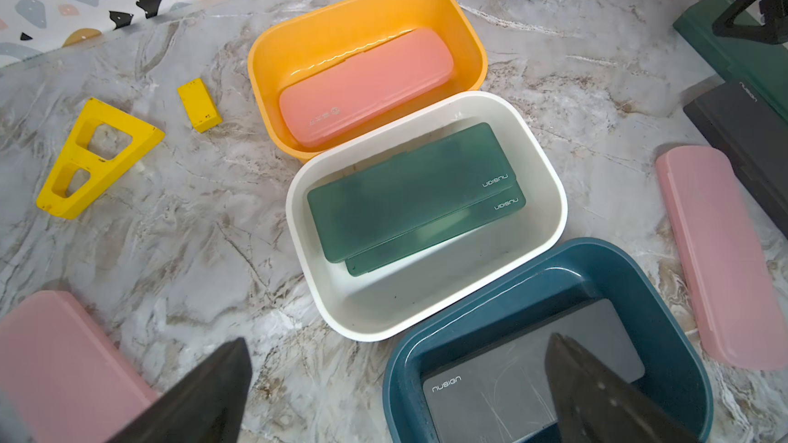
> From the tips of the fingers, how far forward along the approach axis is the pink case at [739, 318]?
15.1 centimeters.
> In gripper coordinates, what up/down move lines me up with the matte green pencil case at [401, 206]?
6.4 centimeters down.
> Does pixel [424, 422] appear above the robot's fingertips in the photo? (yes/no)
No.
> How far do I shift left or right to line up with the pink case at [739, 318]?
33.8 centimeters right.
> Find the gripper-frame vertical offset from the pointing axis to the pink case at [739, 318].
16.3 centimeters down.
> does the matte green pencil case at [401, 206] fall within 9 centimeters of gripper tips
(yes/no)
No.
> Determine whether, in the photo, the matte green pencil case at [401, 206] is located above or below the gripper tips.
Above.
